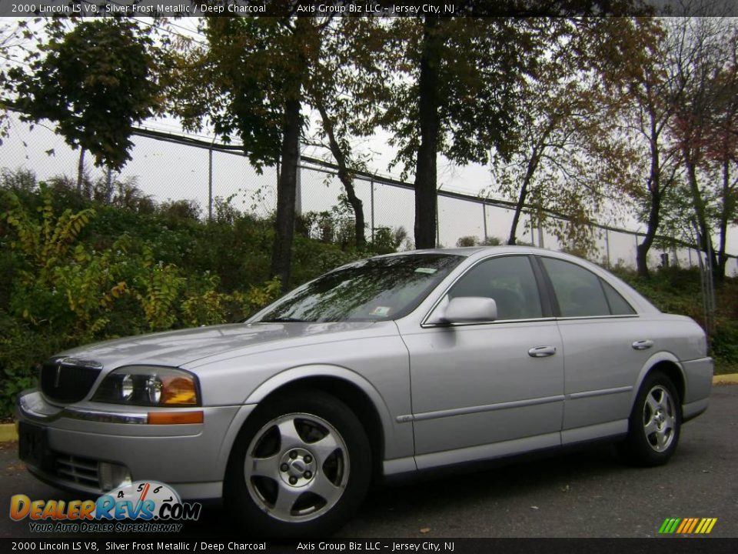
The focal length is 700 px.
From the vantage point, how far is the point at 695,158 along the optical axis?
749 inches

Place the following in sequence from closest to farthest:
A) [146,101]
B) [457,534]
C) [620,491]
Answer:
[457,534] < [620,491] < [146,101]

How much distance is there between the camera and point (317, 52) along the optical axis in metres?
9.95

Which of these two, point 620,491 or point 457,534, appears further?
point 620,491

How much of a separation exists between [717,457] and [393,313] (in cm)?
312

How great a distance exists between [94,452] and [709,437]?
5.32 metres

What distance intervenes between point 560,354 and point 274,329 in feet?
5.87

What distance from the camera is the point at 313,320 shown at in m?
4.20

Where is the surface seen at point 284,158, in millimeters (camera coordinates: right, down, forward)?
(-1299, -1805, 10750)

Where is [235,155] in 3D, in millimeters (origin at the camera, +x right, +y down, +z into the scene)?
(-2618, -2376, 13797)

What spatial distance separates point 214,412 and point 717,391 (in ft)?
29.6

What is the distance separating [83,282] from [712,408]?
23.4 ft

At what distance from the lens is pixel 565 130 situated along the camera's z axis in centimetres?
1586

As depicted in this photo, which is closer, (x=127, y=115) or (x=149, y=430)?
(x=149, y=430)

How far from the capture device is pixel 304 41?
9727mm

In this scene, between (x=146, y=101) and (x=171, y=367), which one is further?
(x=146, y=101)

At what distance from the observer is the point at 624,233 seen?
22.8 metres

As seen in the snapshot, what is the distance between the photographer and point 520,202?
667 inches

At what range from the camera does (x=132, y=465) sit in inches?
117

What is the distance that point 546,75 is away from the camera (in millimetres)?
11898

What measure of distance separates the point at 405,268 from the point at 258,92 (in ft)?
22.5

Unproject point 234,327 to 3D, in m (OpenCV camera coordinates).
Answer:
(-0.80, 0.30, 4.19)

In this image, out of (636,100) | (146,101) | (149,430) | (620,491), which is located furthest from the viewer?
(636,100)
